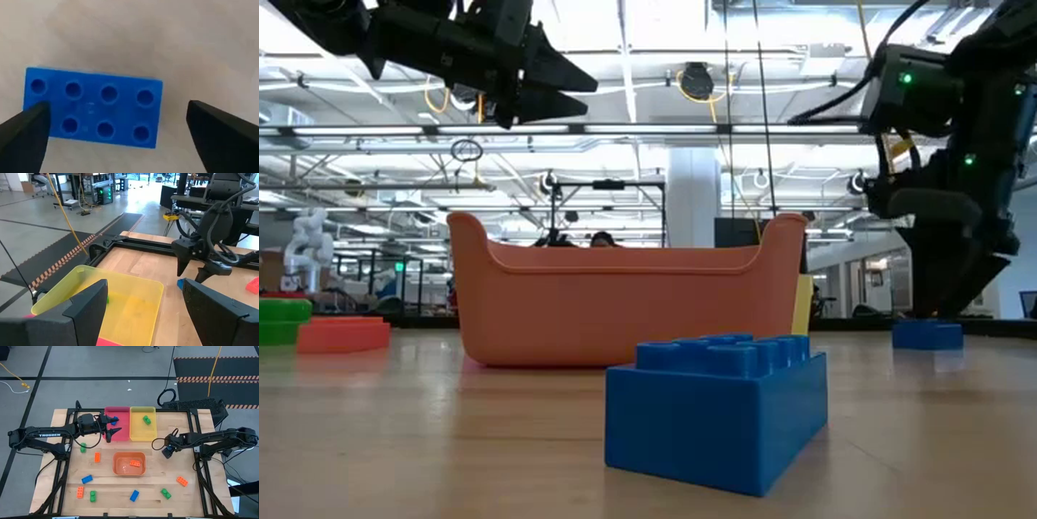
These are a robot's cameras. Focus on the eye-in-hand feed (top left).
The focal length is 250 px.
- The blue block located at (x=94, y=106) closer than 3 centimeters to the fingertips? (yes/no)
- Yes
